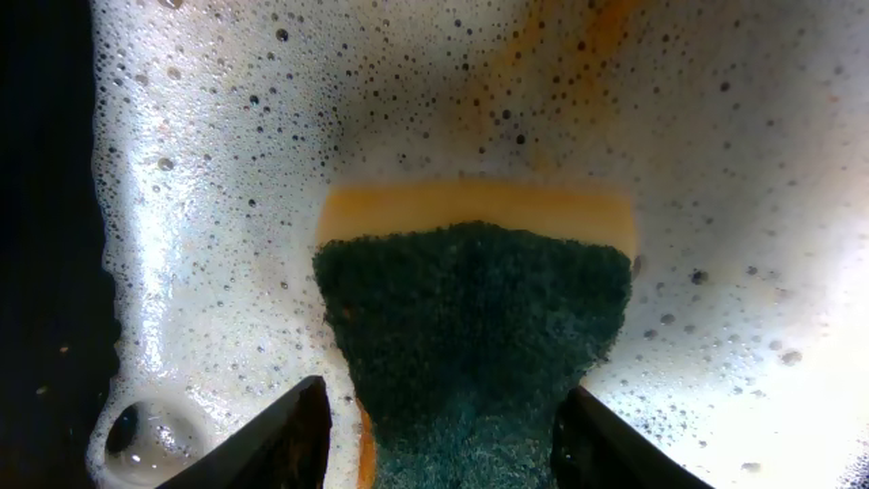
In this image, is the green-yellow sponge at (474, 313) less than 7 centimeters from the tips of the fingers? Yes
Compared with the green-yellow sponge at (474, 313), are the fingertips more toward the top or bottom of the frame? Bottom
